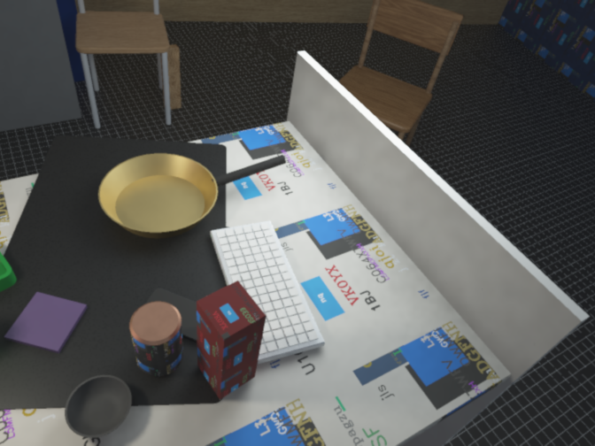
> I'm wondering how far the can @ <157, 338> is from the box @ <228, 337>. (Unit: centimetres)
13.3 centimetres.
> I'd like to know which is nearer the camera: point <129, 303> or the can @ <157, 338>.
The can @ <157, 338>.
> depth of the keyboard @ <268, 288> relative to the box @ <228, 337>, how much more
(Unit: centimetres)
27.0 centimetres.
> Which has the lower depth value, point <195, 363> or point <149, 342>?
Point <149, 342>.
